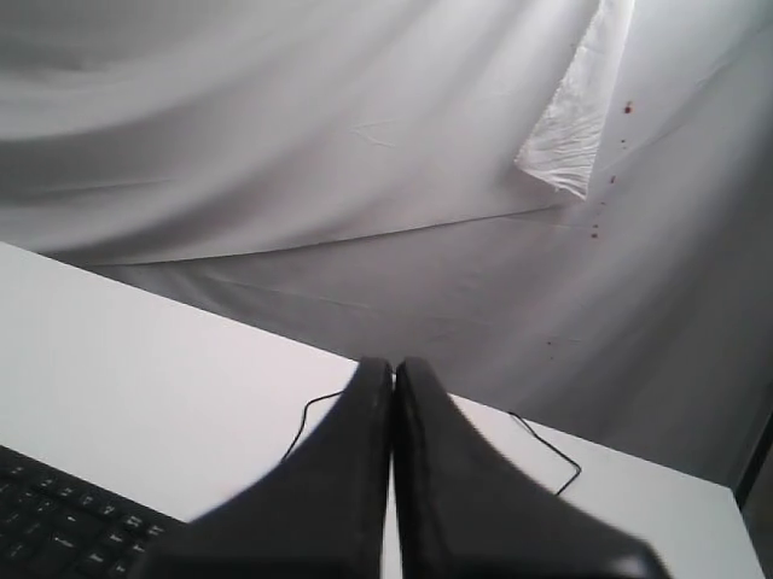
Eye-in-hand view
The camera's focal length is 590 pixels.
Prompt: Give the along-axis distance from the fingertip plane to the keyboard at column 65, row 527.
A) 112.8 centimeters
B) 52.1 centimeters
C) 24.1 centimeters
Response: C) 24.1 centimeters

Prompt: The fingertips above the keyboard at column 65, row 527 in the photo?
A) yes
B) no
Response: A) yes

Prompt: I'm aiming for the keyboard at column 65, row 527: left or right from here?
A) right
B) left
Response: B) left

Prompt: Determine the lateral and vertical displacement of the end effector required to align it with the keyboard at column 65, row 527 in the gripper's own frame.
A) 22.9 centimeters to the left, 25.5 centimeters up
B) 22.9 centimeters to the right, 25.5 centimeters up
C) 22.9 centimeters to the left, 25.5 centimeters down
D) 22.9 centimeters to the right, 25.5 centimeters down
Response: C) 22.9 centimeters to the left, 25.5 centimeters down

